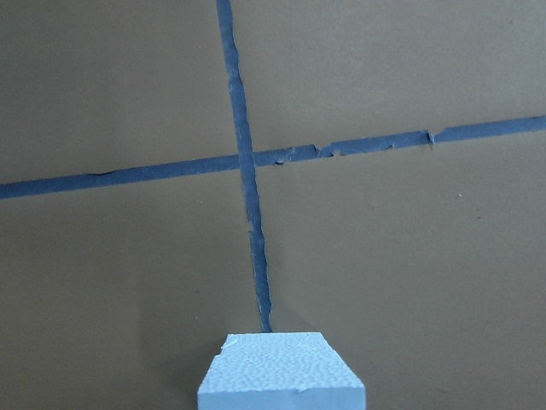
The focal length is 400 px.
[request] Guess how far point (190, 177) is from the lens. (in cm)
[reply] Around 26.6 centimetres.
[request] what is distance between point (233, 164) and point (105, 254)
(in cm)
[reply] Best guess: 10.2 centimetres.
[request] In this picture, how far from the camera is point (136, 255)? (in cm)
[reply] I'd say 25.9 centimetres.
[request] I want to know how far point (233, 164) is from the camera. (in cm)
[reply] Roughly 26.7 centimetres.
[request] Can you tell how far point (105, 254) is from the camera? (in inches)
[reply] It's about 10.2 inches away.
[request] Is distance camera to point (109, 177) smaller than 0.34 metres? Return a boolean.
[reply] true
